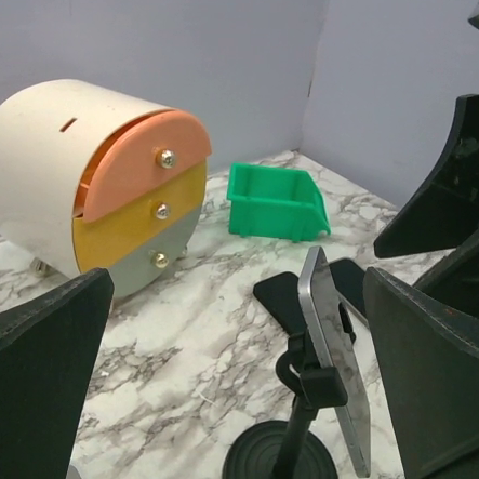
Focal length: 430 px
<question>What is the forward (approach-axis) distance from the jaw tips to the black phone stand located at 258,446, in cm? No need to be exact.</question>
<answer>About 2 cm, forward only.</answer>
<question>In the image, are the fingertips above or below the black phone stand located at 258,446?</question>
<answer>In the image, the fingertips are above the black phone stand located at 258,446.</answer>
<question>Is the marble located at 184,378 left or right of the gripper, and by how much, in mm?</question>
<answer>77 mm to the left or so.</answer>
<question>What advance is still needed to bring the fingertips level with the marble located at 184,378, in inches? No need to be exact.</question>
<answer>About 4 in, forward only.</answer>
